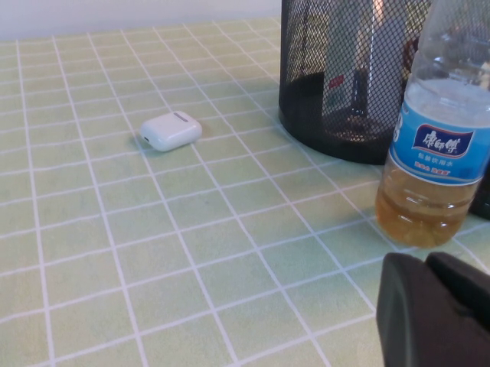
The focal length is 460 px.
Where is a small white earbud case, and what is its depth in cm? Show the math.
Location: (172, 130)
Endpoints: (146, 140), (196, 121)
Size in pixels = √((196 - 146)² + (140 - 121)²) = 53 px
Actual size ≈ 5.2 cm
Distance from the camera = focal length · actual size / size in pixels = 460 · 5.2 / 53 = 45.1 cm
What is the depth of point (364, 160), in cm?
43.2
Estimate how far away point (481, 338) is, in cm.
7.2
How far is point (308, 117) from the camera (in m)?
0.451
